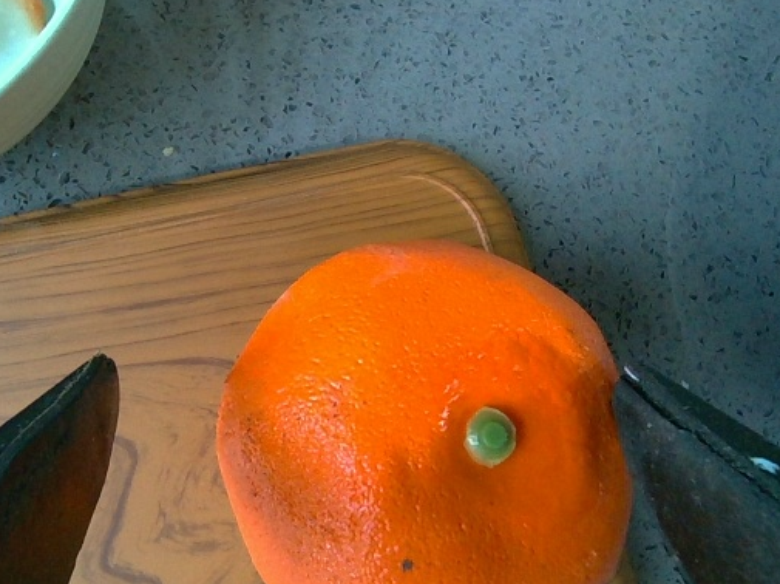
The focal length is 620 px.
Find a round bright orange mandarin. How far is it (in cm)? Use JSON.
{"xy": [373, 502], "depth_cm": 8.8}
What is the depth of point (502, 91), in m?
0.20
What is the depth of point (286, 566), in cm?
9.3
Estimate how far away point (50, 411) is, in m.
0.08
